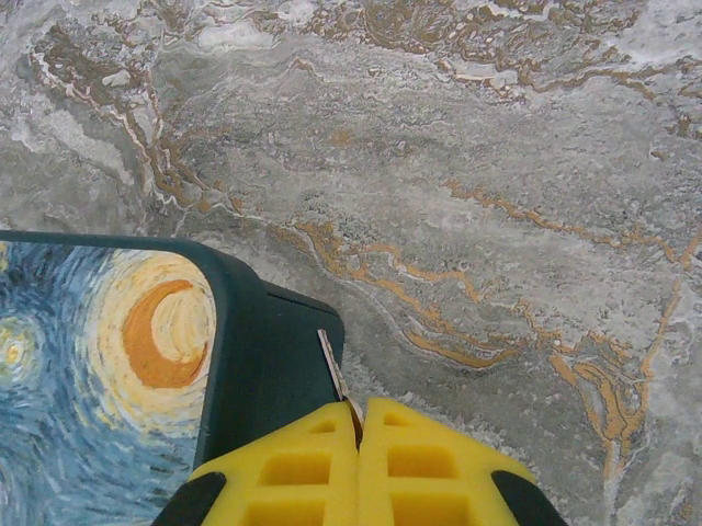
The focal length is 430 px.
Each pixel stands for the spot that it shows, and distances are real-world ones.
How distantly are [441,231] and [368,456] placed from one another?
92mm

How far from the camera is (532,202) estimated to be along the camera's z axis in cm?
13.9

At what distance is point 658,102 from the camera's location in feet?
0.441

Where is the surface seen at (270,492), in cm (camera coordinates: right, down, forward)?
(-1.1, 3.2, 6.0)

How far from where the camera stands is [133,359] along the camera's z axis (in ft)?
0.255

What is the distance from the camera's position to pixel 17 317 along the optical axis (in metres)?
0.089

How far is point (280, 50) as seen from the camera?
18.0 centimetres

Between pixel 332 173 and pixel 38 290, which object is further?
pixel 332 173

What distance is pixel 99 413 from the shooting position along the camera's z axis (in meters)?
0.078

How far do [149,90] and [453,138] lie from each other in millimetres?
142

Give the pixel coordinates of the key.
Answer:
(335,374)

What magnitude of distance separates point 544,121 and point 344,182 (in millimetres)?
72

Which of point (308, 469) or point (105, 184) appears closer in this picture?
point (308, 469)

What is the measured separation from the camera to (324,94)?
170 mm

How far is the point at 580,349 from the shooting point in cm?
12.6

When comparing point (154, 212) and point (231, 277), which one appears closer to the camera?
point (231, 277)

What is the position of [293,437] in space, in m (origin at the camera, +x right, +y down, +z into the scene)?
(-0.010, 0.031, 0.075)

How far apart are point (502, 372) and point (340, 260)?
65 mm
